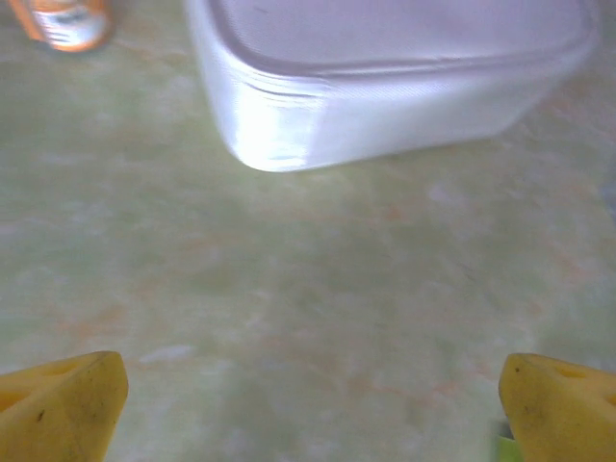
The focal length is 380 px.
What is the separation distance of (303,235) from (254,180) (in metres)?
0.05

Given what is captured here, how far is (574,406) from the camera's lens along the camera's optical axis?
0.221 ft

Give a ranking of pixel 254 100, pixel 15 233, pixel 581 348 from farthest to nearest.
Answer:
1. pixel 581 348
2. pixel 15 233
3. pixel 254 100

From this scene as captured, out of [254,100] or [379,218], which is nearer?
[254,100]

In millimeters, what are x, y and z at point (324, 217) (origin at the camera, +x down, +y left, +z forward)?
(-10, -12, 266)

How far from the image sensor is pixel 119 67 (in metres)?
0.27

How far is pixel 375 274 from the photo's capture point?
258 millimetres

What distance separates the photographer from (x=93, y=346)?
0.697 ft

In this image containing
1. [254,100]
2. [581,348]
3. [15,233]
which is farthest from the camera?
[581,348]

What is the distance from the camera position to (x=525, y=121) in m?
0.33

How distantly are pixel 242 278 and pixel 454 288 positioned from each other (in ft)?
0.48

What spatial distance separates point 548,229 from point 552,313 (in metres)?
0.07

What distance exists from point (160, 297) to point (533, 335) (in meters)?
0.25

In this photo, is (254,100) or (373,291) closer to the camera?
(254,100)

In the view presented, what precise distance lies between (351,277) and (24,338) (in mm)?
194

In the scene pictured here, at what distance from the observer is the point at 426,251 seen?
0.27 metres

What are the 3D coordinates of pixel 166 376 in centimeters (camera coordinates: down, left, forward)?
(8.3, 8.0, 21.5)

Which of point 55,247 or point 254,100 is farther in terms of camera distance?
point 55,247

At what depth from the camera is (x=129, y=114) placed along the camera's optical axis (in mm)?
263

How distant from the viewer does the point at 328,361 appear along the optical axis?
23.4 cm

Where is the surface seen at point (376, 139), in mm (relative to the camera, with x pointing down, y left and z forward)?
(-62, -47, 257)

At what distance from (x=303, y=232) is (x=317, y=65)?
0.356 feet

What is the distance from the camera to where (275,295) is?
241 mm
